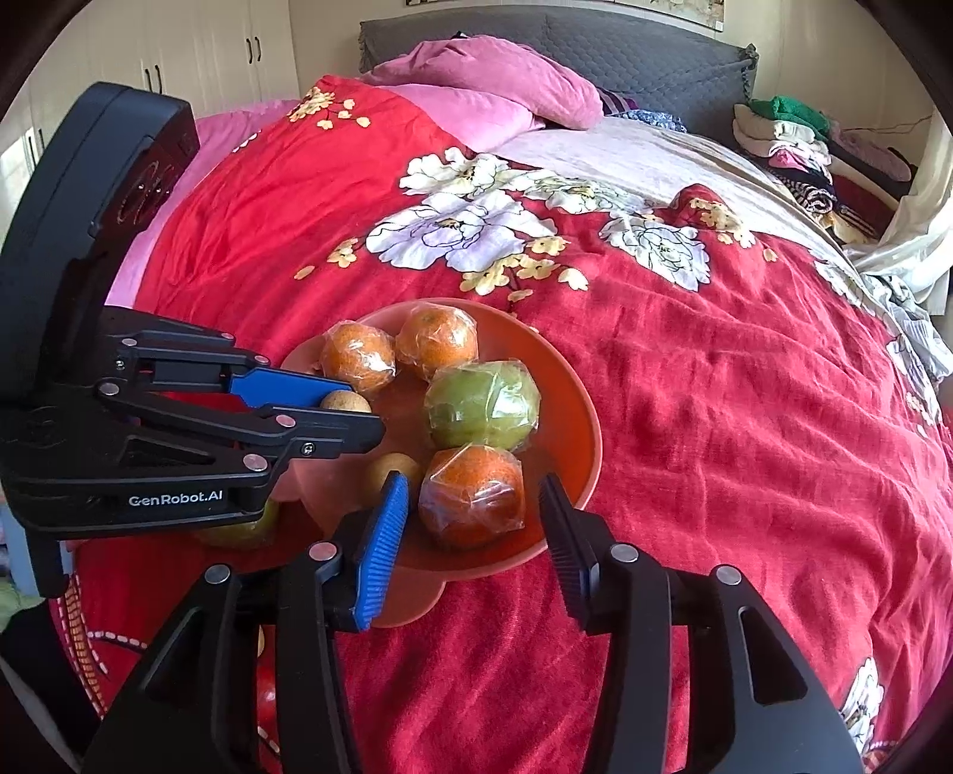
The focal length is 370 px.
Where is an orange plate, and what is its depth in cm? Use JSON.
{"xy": [572, 417], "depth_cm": 15.5}
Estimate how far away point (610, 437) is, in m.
0.16
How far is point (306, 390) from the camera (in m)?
0.15
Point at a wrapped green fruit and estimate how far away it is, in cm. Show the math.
Location: (483, 405)
Opposite edges: (424, 402), (540, 407)
Size in pixels = sqrt((540 - 424)^2 + (407 - 402)^2) = 116 px
True size: about 4.8 cm
Distance from the camera = focal length * true size / size in pixels = 370 * 4.8 / 116 = 15.3 cm
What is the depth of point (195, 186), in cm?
25.8
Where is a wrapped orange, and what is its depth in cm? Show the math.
Location: (471, 498)
Opposite edges: (417, 504), (524, 489)
Size in pixels = sqrt((524 - 417)^2 + (504 - 489)^2) = 108 px
True size: about 3.8 cm
Distance from the camera = focal length * true size / size in pixels = 370 * 3.8 / 108 = 13.0 cm
